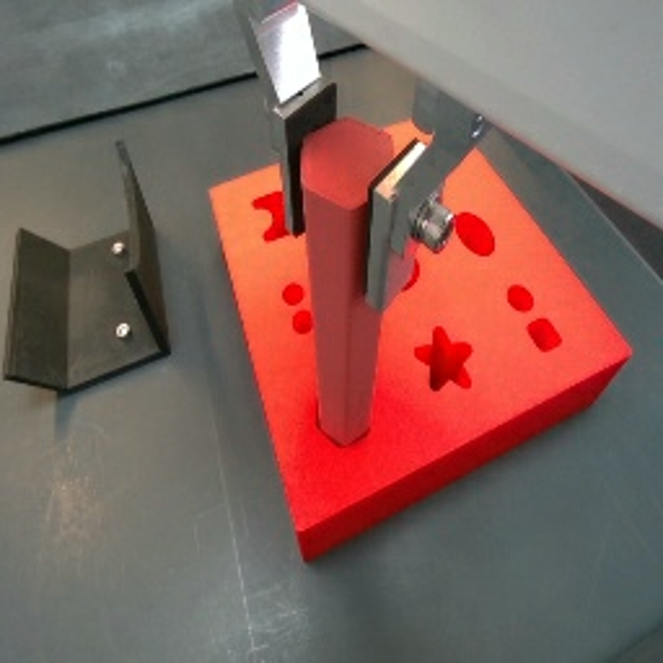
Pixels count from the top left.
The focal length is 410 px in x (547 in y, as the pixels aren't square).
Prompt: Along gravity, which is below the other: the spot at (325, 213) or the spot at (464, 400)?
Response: the spot at (464, 400)

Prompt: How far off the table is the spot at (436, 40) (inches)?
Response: ~8.8 in

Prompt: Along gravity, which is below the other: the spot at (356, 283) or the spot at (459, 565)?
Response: the spot at (459, 565)

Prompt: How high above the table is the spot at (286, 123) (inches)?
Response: ~7.5 in

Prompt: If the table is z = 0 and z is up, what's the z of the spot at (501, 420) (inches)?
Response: ~1.9 in

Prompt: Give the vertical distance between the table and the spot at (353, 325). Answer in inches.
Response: ~5.6 in

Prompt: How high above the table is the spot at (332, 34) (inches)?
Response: ~0.6 in

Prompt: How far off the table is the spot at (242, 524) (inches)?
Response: ~0.0 in

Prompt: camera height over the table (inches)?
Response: ~10.2 in

